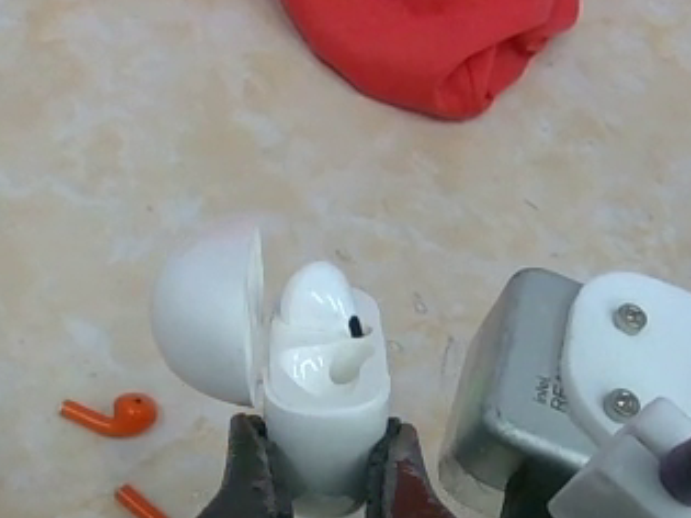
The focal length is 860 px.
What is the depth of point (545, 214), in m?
0.411
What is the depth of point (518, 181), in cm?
41.7
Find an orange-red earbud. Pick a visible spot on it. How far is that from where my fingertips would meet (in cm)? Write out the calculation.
Where the fingertips would meet: at (341, 443), depth ≈ 14.9 cm
Orange-red earbud: at (137, 409), depth ≈ 29.5 cm
Forward = object depth - fingertip depth = 29.5 - 14.9 = 14.6 cm
Right of the fingertips ≈ -6.9 cm
Down from the fingertips ≈ 0.7 cm
Distance = √(forward² + right² + down²) = √(14.6² + (-6.9)² + 0.7²) = 16.2 cm
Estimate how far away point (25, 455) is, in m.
0.286
